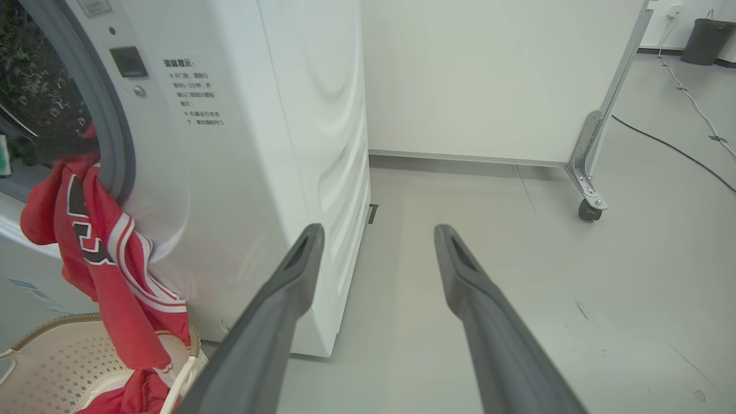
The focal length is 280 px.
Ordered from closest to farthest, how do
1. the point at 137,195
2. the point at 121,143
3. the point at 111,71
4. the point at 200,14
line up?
the point at 200,14
the point at 111,71
the point at 121,143
the point at 137,195

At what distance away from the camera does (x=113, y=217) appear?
30.0cm

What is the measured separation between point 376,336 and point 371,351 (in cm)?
3.0

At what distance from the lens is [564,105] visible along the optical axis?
706 millimetres

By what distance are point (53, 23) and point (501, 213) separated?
0.846 m

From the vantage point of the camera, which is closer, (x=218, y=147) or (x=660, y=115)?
(x=218, y=147)

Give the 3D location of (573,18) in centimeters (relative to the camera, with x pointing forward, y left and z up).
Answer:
(59.0, -46.4, 46.2)

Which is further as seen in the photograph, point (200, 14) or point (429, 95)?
point (429, 95)

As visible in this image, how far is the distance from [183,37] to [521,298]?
0.642 m

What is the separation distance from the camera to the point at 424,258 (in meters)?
0.664

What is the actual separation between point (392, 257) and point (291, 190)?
429 mm

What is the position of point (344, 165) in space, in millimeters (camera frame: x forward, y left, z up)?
(498, 34, 112)

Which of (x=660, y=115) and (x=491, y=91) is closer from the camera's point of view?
(x=491, y=91)

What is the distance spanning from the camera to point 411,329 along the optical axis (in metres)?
0.531

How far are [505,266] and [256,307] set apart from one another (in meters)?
0.662

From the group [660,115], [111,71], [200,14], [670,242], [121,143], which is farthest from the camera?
[660,115]

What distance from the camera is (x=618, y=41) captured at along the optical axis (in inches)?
23.57

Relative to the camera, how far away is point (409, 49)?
2.265 feet

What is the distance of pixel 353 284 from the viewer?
2.024ft

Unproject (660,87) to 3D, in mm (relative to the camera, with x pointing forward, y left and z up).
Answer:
(1619, -1838, 869)

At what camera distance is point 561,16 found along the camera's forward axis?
1.943 ft

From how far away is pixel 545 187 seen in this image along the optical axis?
85.1cm

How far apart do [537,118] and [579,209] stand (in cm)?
26.7
